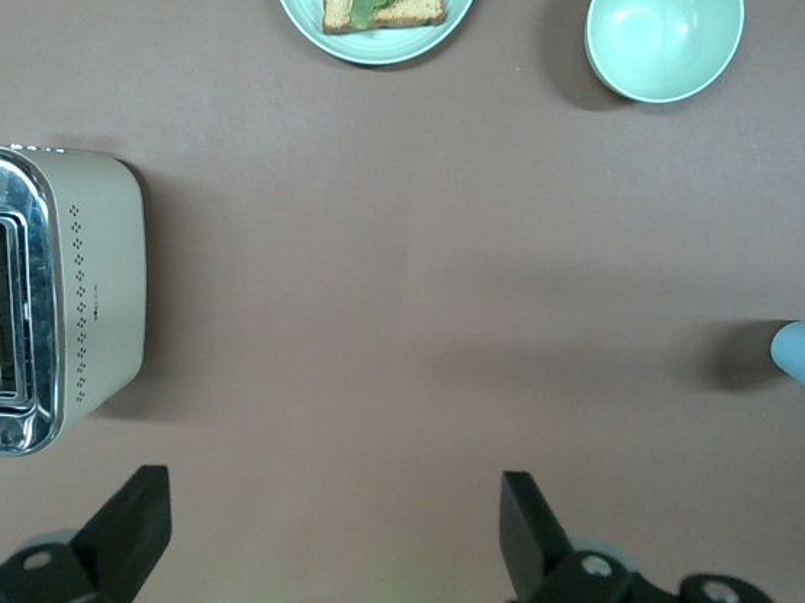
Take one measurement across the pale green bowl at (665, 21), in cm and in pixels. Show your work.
Actual size ≈ 13.3 cm
Edge pixels: (586, 21), (743, 21)
Apparent size = 743 - 586 = 157 px
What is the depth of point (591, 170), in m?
0.570
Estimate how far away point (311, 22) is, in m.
0.541
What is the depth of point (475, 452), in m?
0.632
